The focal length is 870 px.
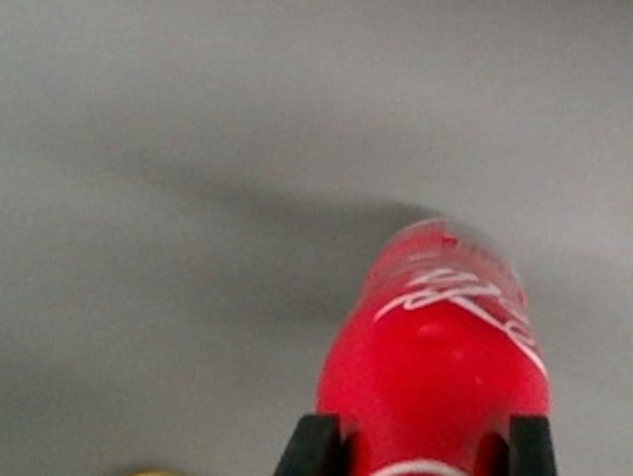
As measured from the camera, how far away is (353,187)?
1.165 feet

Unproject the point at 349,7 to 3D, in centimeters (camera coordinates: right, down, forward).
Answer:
(1.3, -9.1, 33.8)

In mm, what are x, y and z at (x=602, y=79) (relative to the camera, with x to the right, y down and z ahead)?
(114, -63, 330)

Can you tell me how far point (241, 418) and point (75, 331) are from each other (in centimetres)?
7.8

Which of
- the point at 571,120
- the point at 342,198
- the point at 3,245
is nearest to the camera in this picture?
the point at 571,120

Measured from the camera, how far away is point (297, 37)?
0.34m

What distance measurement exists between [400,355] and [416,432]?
0.02 m

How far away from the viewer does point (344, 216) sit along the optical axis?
1.176ft

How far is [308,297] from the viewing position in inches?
14.52

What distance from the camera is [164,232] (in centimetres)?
37.1

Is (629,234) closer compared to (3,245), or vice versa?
(629,234)

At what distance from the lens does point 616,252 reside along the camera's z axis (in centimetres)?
34.5

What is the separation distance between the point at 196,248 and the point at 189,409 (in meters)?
0.07

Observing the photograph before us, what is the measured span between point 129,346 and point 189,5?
5.69 inches

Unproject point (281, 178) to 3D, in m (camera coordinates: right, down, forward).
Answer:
(-0.013, -0.025, 0.359)

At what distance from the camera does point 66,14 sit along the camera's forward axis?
0.36 meters

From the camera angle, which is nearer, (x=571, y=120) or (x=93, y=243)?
(x=571, y=120)

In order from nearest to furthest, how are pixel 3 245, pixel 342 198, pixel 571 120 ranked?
pixel 571 120 → pixel 342 198 → pixel 3 245

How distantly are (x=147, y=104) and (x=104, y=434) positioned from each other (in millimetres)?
144

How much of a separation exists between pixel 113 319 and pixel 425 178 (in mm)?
144

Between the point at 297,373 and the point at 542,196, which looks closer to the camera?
the point at 542,196

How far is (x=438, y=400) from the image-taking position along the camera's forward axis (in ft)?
0.51

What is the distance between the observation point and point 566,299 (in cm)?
35.3
